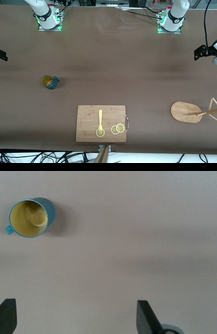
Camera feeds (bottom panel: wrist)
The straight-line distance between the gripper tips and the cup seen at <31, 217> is 387 millimetres.
